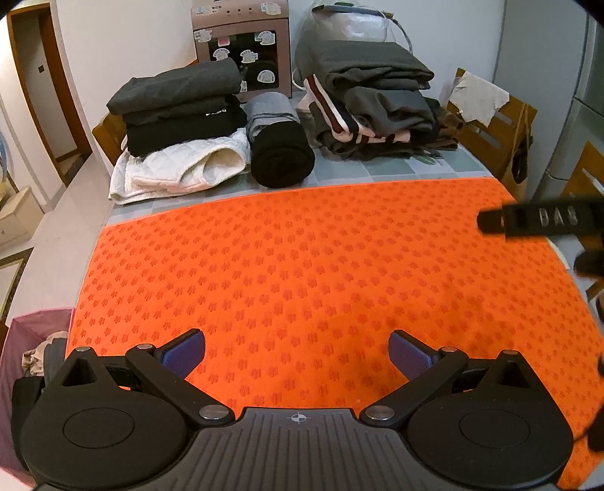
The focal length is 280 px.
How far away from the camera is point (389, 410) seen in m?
0.061

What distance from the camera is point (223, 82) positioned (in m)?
0.418

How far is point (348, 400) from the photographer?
0.822ft

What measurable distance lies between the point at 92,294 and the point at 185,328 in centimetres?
17.8

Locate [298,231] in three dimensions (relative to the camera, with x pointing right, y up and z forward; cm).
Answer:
(0.0, 4.3, 39.7)

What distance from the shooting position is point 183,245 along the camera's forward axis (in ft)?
1.274

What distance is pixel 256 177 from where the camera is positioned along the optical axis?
1.456 feet

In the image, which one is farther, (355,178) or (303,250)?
(355,178)

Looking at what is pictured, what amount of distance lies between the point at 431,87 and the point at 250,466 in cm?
140.1

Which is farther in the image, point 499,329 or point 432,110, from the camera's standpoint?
point 432,110

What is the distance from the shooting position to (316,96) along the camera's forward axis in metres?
0.527

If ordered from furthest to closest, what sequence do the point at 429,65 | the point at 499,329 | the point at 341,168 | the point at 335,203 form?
the point at 429,65 > the point at 341,168 > the point at 335,203 > the point at 499,329

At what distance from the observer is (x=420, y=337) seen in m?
0.288

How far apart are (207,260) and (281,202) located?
150 millimetres

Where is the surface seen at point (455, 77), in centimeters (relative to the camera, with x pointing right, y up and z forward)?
(67.8, 79.8, 88.3)

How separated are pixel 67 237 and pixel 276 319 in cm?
222.5

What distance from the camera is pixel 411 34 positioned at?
79.9cm

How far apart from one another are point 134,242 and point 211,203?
0.144 metres

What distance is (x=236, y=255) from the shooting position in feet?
1.227

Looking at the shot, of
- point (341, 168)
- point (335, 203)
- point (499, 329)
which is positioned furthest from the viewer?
point (341, 168)

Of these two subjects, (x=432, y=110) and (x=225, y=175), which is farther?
(x=432, y=110)

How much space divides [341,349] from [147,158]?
475 millimetres

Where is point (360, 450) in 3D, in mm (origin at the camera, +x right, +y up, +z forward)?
(13, -38, 47)
